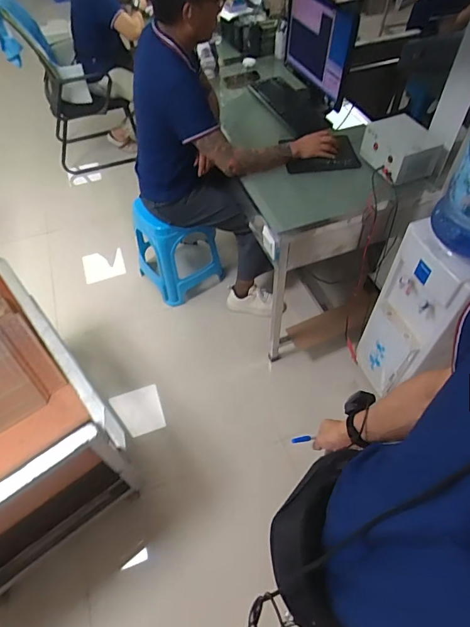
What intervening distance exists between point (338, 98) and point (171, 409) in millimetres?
1431

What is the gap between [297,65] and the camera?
158.9 centimetres

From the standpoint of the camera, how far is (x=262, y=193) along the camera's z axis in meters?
1.339

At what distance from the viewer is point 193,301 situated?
1953 mm

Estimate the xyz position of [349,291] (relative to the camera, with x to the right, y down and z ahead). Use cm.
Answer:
(49.4, -9.4, 171.7)

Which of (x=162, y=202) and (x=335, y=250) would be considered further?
(x=162, y=202)

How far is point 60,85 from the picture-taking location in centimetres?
206.3

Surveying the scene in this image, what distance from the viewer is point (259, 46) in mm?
1928

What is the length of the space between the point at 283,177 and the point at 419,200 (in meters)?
0.452

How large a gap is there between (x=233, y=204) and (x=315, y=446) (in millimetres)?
1007

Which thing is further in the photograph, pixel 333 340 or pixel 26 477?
pixel 333 340

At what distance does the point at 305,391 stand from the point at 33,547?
115.9 cm

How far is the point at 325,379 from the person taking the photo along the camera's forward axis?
177.5 centimetres

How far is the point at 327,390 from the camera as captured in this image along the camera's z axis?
1775 millimetres

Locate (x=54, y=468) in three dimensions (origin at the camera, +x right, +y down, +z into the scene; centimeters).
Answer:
(-42.2, 36.2, 92.7)

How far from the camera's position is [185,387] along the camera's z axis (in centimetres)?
180.5

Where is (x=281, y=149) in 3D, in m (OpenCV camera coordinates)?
(0.158, -0.558, 1.353)

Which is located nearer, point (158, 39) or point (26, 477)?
point (26, 477)

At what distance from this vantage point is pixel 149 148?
1489 millimetres

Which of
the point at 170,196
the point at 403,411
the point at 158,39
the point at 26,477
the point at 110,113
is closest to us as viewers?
the point at 403,411

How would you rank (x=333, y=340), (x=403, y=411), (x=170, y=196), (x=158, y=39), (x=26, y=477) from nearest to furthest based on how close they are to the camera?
1. (x=403, y=411)
2. (x=26, y=477)
3. (x=158, y=39)
4. (x=170, y=196)
5. (x=333, y=340)

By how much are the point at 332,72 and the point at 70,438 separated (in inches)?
57.39

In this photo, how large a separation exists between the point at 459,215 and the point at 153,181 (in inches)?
42.26
